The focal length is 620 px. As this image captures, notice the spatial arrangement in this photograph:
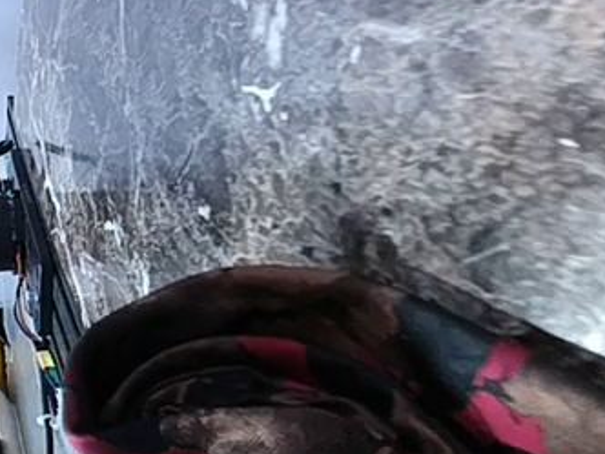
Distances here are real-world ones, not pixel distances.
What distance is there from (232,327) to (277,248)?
35 mm

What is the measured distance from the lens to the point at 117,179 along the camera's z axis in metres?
0.256

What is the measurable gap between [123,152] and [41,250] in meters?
0.197

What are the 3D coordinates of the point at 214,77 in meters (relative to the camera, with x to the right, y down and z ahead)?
(-0.025, -0.042, 0.171)

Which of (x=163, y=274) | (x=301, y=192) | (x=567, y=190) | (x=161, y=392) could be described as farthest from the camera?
(x=163, y=274)

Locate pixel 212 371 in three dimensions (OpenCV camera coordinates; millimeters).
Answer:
(-15, 25, 104)

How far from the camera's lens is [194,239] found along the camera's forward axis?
0.188 meters

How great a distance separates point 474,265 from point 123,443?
6.2cm

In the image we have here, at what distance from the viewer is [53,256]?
1.322 ft

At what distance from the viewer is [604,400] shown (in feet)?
0.237

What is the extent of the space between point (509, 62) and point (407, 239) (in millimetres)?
36

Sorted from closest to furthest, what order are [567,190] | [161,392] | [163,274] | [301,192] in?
[567,190], [161,392], [301,192], [163,274]

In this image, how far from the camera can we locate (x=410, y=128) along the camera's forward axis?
0.347 ft

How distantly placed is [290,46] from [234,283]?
5.7cm

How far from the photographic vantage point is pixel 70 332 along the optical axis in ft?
1.201

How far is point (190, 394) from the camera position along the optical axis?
0.324ft

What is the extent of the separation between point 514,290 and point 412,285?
0.073ft

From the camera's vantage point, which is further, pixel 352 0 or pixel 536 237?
pixel 352 0

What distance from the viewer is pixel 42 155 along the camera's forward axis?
420mm

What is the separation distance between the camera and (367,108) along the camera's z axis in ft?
0.379

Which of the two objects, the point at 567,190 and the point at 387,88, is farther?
the point at 387,88

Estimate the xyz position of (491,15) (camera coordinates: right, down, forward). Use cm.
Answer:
(2.9, -3.2, 8.9)
